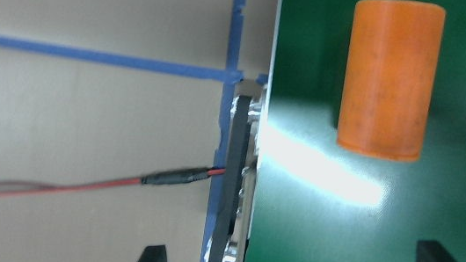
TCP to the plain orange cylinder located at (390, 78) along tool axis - 6.5 cm
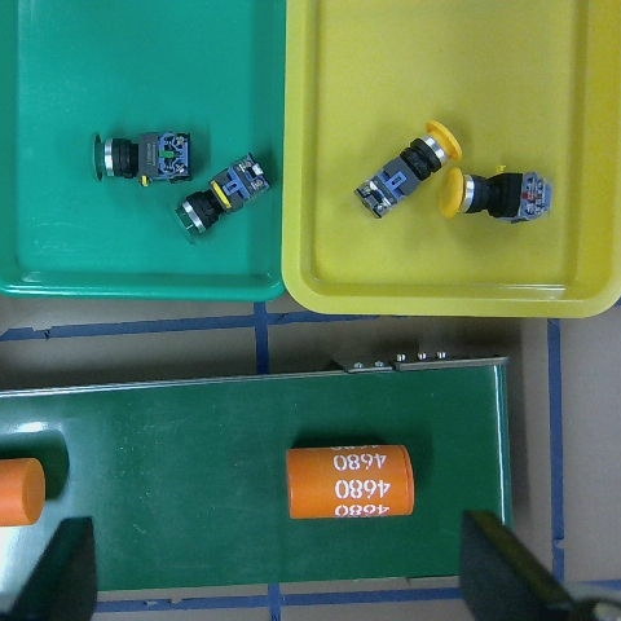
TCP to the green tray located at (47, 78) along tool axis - 35.4 cm
